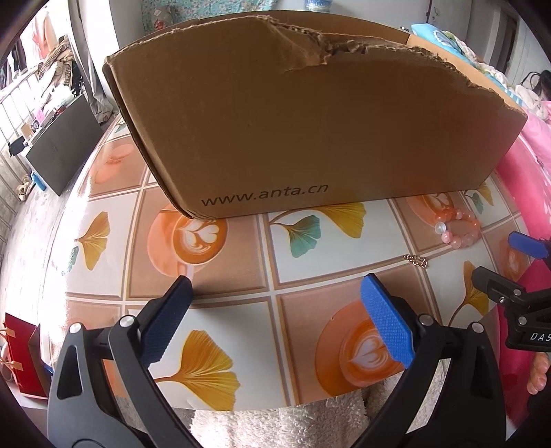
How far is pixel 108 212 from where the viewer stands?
13.9cm

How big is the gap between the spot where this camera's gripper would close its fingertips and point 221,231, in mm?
45

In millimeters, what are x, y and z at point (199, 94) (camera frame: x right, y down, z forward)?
(-28, -45, 63)

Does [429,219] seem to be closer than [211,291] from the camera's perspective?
No

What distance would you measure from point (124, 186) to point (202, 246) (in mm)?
107

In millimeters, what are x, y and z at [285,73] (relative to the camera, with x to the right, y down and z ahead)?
(3, -51, 61)

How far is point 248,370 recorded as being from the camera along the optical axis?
8.9 cm

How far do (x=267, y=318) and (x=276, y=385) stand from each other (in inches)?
1.52

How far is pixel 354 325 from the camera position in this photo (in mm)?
101

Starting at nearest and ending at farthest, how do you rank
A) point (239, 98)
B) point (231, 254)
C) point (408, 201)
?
point (239, 98)
point (231, 254)
point (408, 201)

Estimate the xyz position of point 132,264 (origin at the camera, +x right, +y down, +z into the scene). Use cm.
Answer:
(-9.9, 3.1, 11.8)

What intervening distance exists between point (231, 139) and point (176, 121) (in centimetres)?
2.5

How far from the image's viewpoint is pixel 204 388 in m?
0.082

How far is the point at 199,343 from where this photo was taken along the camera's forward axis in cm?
9.6

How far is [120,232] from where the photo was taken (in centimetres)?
13.0

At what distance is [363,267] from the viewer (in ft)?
0.392

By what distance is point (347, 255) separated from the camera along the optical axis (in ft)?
0.407

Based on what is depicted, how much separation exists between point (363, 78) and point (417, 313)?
130mm

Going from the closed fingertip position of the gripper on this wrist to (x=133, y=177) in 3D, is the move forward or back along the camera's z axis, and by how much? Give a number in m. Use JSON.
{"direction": "forward", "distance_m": 0.029}

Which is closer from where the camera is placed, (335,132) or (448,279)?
(335,132)

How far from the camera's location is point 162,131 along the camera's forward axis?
0.240ft

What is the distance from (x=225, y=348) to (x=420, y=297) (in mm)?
122

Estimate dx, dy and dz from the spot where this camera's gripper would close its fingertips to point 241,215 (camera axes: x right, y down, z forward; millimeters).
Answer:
(-23, -38, 7)

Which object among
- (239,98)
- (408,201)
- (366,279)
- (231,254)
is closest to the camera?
(239,98)

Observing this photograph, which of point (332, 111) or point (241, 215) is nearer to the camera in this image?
point (332, 111)

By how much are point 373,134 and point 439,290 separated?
112 millimetres

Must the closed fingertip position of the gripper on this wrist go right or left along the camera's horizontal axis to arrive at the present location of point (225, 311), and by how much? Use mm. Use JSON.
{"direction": "left", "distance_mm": 28}
